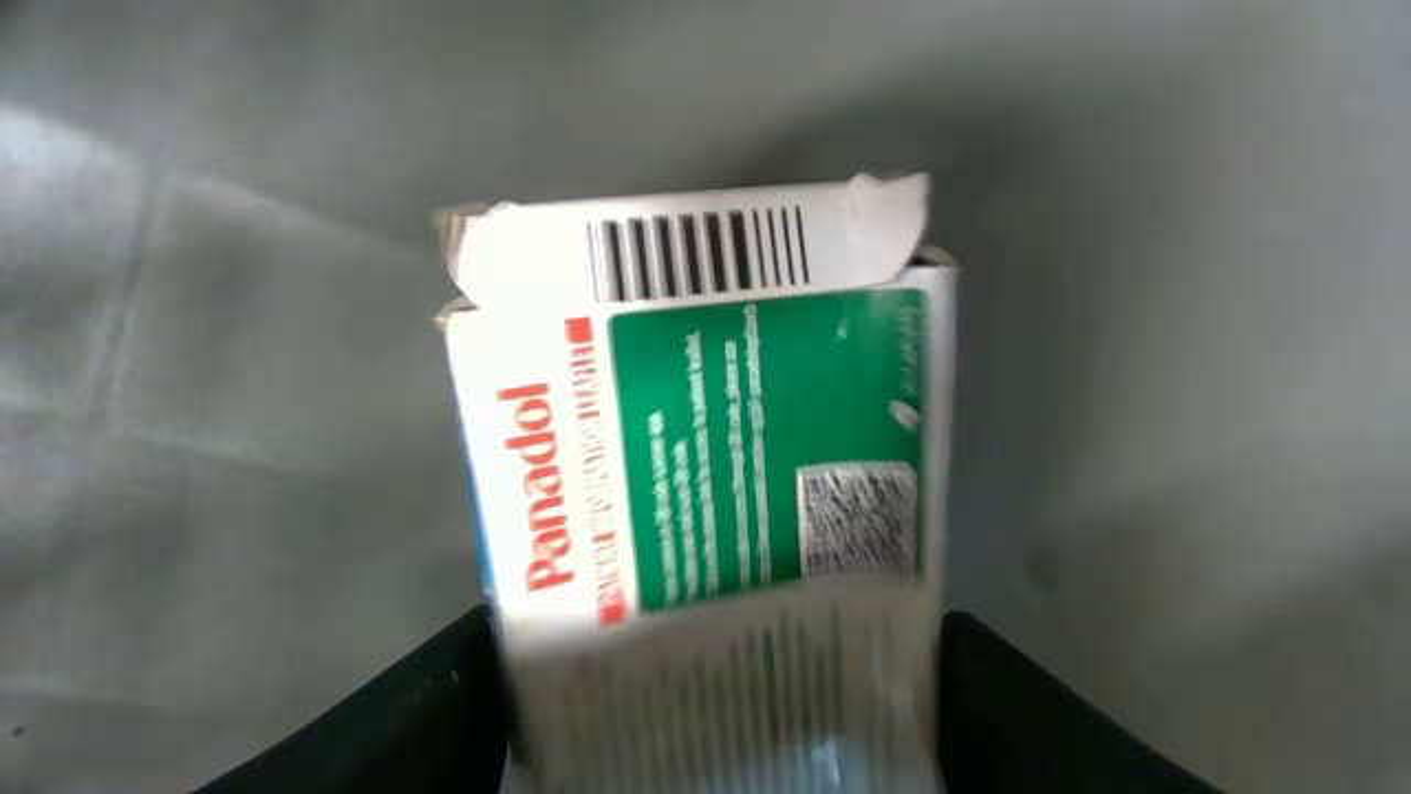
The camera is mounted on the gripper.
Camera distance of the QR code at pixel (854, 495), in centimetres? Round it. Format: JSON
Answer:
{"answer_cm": 7}
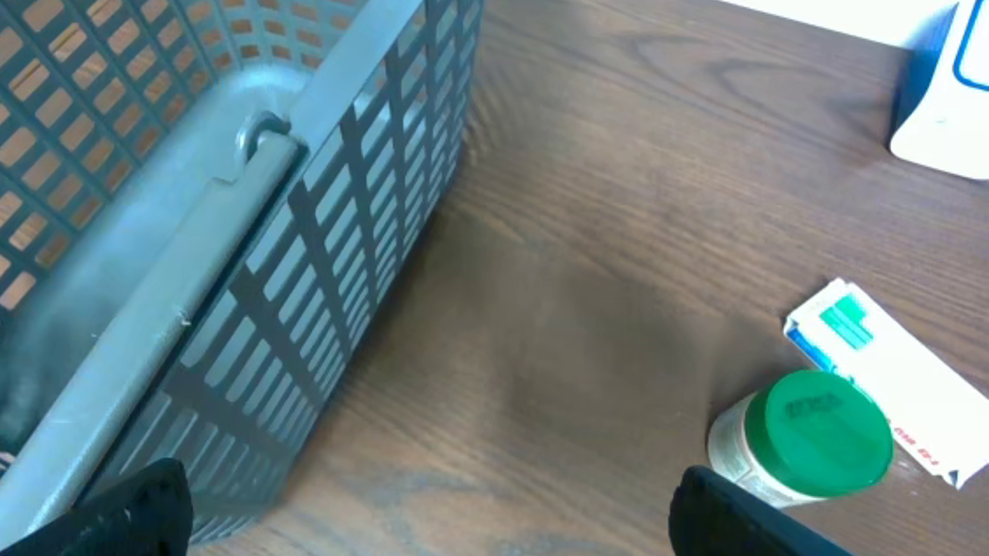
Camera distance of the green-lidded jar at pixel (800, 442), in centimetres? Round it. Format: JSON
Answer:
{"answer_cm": 30}
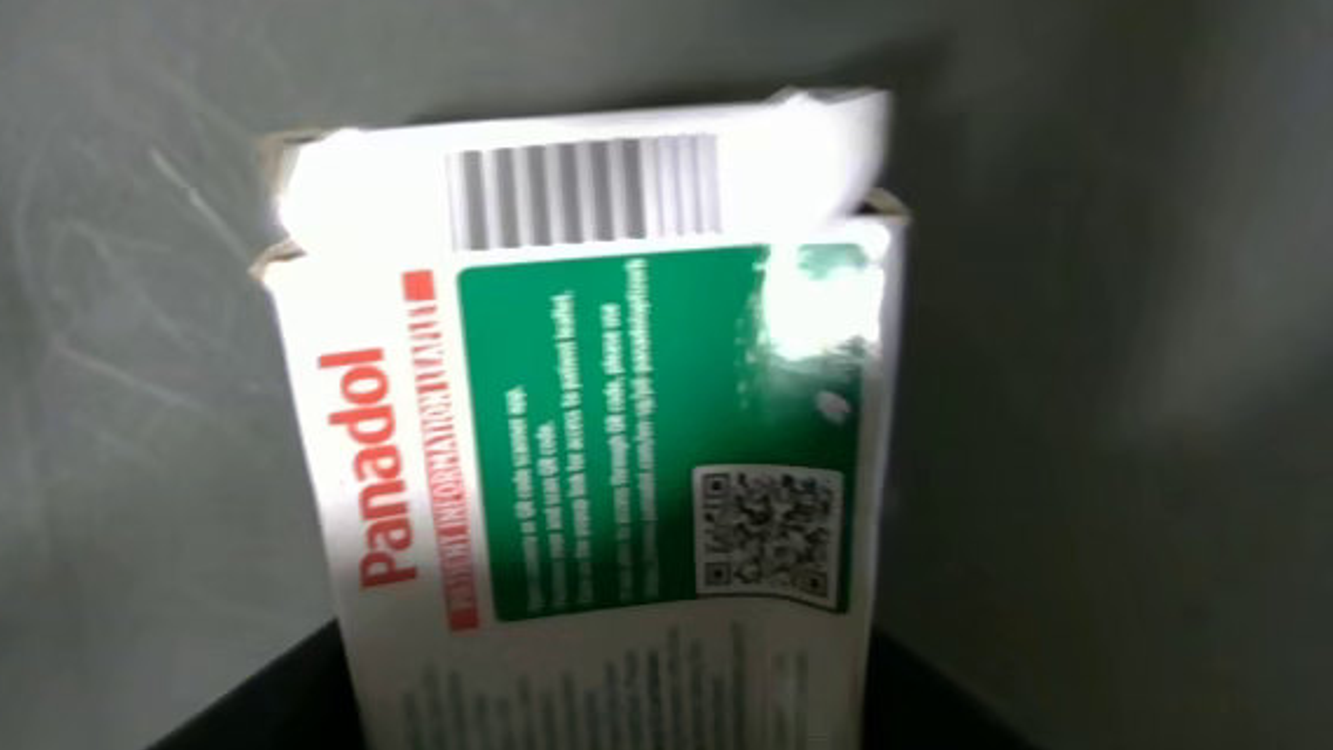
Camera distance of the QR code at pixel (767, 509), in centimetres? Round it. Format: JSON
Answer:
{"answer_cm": 7}
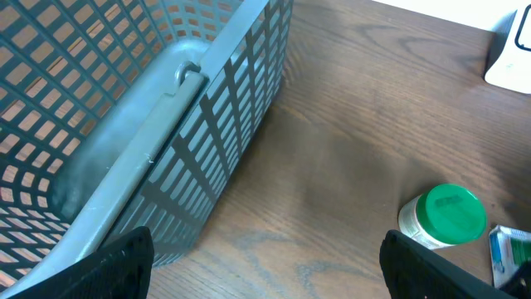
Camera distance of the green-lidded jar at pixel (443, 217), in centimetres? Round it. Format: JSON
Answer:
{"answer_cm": 30}
